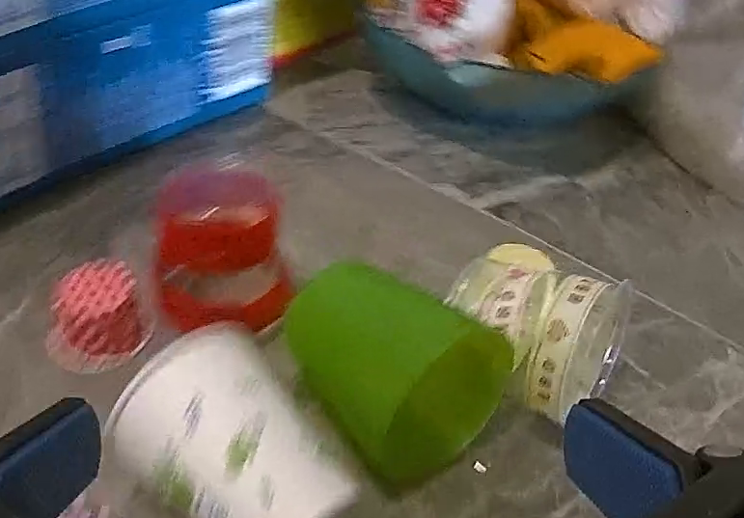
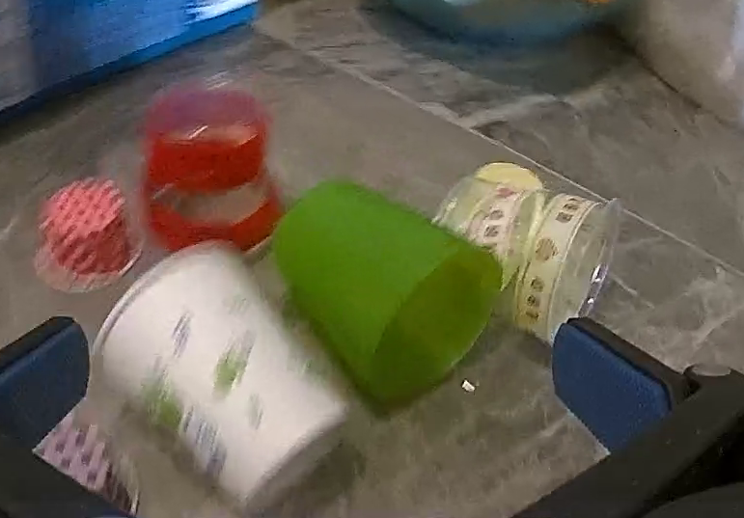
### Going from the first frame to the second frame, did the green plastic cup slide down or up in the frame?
up

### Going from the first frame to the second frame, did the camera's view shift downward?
yes

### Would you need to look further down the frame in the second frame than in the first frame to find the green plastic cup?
no

